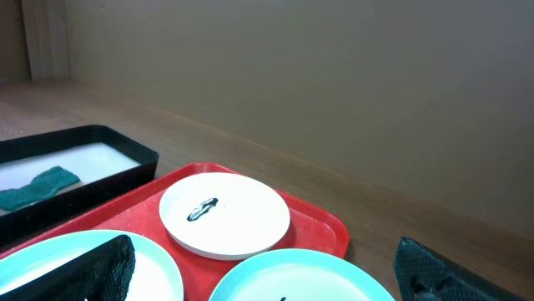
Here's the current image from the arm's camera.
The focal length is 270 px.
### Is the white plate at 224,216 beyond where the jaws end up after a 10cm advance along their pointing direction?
yep

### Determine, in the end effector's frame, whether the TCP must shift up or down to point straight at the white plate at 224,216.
down

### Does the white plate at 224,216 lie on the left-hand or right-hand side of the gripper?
left

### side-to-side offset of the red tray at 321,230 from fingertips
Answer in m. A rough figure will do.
0.09m right

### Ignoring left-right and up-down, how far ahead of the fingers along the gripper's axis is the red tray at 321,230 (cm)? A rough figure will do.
25cm

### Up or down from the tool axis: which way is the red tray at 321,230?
down

